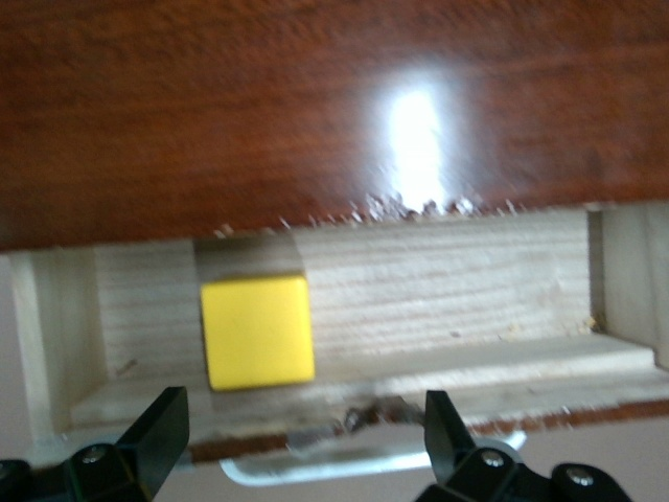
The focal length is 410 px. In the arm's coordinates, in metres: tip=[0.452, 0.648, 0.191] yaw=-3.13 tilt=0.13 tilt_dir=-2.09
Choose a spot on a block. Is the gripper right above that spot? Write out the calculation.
Block: pixel (256, 319)
Spot straight below the gripper: (309, 377)
Error right in the picture ≈ -0.025 m
Error up in the picture ≈ 0.029 m
Picture right, in the arm's axes = (cos(yaw), sin(yaw)) = (cos(-3.13), sin(-3.13)) = (-1.000, -0.012)
Picture up, in the arm's axes = (-sin(yaw), cos(yaw)) = (0.012, -1.000)
Move = error right * picture right + error up * picture up = -0.025 * (-1.000, -0.012) + 0.029 * (0.012, -1.000) = (0.025, -0.029) m
New position = tip + move = (0.452, 0.648) + (0.025, -0.029) = (0.477, 0.619) m
Length of the move = sqrt(0.025^2 + (-0.029)^2) = 0.038 m
Lined up (within 0.02 m)? 0.038 >= 0.02, so no
